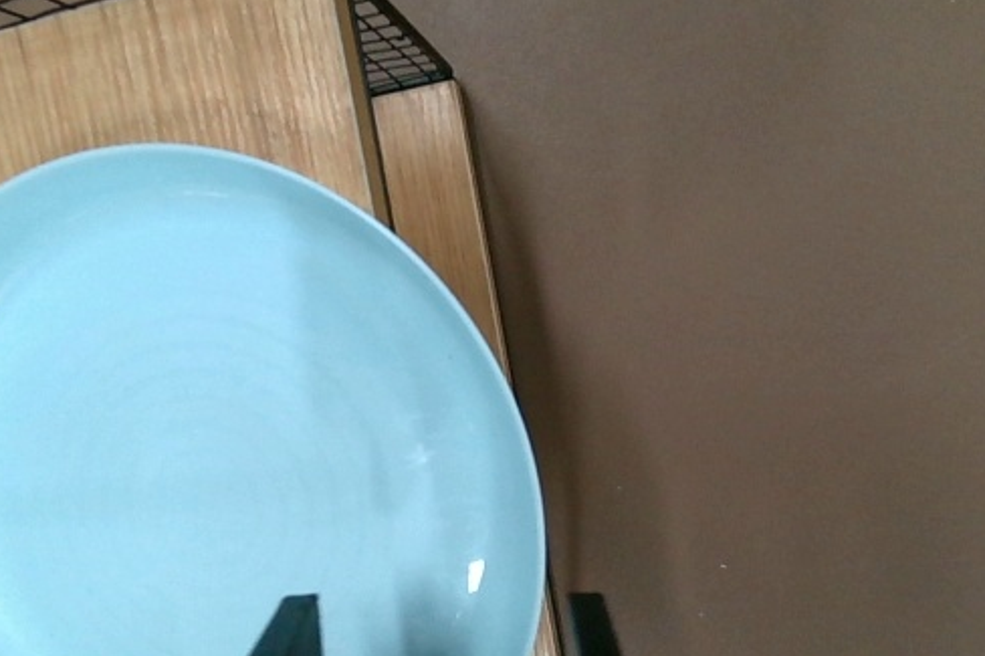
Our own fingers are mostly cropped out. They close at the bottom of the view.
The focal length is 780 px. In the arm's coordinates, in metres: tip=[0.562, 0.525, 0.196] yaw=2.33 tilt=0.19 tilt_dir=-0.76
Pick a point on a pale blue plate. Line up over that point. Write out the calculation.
Pale blue plate: at (168, 398)
Going straight down, the gripper lands at: (466, 582)
Error right in the picture ≈ -0.078 m
Error up in the picture ≈ 0.043 m
Picture right, in the arm's axes = (cos(yaw), sin(yaw)) = (cos(2.33), sin(2.33)) = (-0.688, 0.725)
Picture up, in the arm's axes = (-sin(yaw), cos(yaw)) = (-0.725, -0.688)
Move = error right · picture right + error up · picture up = -0.078 · (-0.688, 0.725) + 0.043 · (-0.725, -0.688) = (0.022, -0.086) m
Target = tip + move = (0.562, 0.525) + (0.022, -0.086) = (0.584, 0.439) m
Length of the move = √(0.022² + (-0.086)²) = 0.089 m
Already lined up (within 0.02 m)? 0.089 ≥ 0.02, so no
